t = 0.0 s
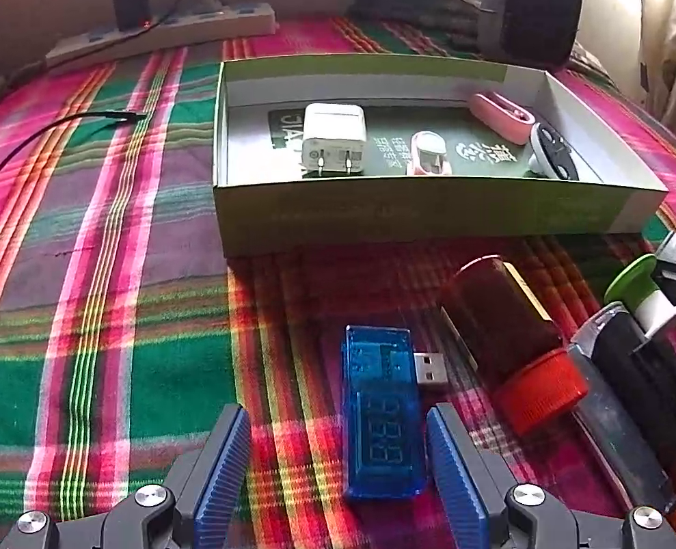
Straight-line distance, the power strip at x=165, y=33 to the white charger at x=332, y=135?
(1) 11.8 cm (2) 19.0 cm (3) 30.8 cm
(3)
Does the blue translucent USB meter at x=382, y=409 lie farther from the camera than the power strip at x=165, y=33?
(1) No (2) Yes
(1)
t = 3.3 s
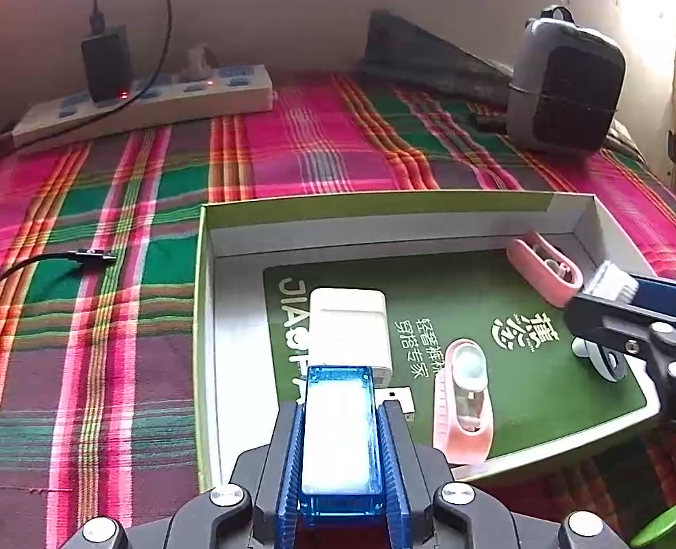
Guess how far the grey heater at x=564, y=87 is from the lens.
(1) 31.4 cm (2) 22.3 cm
(1)
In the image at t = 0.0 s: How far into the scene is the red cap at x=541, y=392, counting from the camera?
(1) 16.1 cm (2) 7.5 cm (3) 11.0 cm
(3)
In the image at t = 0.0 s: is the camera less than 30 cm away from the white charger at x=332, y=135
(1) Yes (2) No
(1)
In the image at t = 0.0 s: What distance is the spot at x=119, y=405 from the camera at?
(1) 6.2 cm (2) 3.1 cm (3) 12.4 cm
(3)
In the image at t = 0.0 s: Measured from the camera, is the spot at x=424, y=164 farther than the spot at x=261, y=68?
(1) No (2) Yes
(1)
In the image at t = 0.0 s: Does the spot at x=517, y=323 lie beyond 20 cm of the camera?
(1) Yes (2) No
(2)
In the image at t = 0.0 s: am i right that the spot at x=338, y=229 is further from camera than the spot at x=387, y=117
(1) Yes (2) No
(2)
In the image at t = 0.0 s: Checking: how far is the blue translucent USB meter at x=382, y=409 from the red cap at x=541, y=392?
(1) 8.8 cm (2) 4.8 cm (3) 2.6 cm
(2)
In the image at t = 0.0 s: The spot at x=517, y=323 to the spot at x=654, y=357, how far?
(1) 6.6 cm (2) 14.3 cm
(1)
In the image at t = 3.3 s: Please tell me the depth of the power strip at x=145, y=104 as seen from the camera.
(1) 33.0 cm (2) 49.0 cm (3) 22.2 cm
(1)
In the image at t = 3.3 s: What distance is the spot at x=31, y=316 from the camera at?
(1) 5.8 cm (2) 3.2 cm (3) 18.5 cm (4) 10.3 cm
(3)
